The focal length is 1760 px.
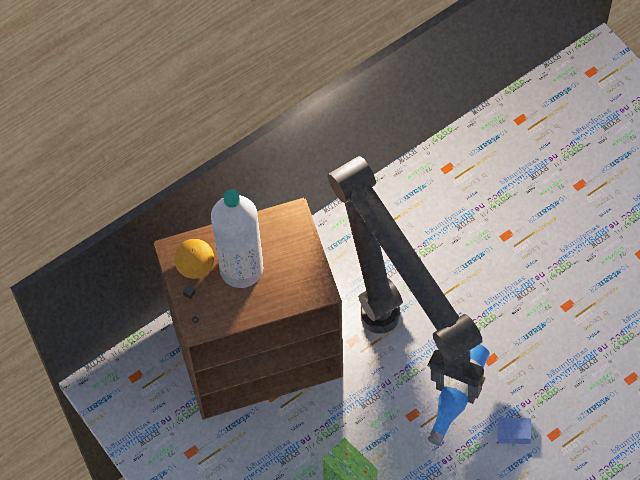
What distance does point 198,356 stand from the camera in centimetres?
360.6

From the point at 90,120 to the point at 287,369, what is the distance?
61.53 inches

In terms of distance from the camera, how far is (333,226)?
4.039 meters

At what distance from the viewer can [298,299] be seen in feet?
11.516

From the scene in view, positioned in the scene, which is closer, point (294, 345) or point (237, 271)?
point (237, 271)

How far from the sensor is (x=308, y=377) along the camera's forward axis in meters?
3.871

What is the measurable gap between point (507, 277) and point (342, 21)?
1450mm

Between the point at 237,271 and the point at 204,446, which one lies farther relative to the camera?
the point at 204,446

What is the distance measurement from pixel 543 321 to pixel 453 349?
55.6 cm

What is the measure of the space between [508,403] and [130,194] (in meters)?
1.525

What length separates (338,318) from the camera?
141.72 inches

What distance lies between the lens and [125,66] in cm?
512.4

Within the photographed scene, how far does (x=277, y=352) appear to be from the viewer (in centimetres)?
375.3

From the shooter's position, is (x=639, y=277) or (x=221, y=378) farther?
(x=639, y=277)

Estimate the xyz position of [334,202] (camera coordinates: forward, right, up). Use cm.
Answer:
(406.6, 3.3, 8.6)

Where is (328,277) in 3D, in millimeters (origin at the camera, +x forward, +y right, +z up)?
(3530, 17, -75)

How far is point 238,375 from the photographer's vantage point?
146.90 inches
